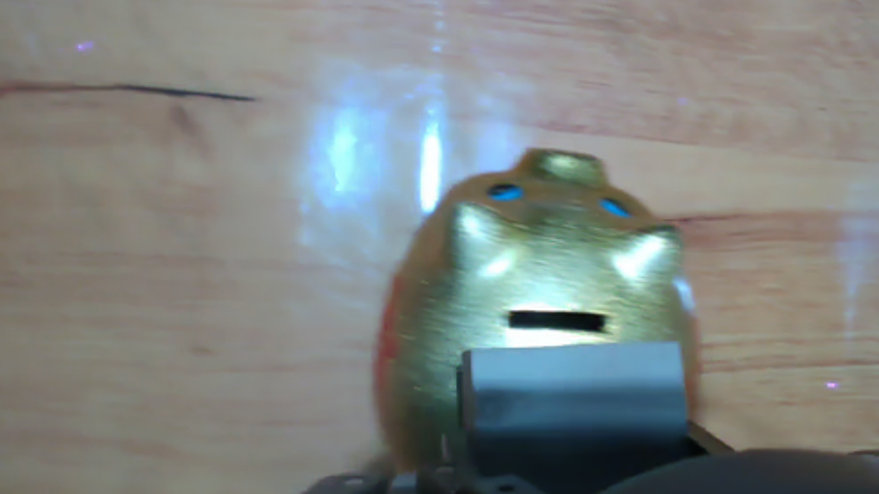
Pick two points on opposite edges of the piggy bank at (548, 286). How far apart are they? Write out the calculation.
Physical size ≈ 12.1 cm
Edge pixels: (380, 337), (682, 246)
Size in pixels = sqrt((682 - 380)^2 + (337 - 246)^2) = 315 px
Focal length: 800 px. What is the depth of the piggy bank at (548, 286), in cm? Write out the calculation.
Distance from the camera = focal length * physical size / size in pixels = 800 * 12.1 / 315 = 30.7 cm
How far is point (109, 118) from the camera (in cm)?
40.4
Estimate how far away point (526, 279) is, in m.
0.29
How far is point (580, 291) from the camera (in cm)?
28.8
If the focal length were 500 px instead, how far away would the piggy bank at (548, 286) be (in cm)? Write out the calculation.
Distance from the camera = focal length * physical size / size in pixels = 500 * 12.1 / 315 = 19.2 cm
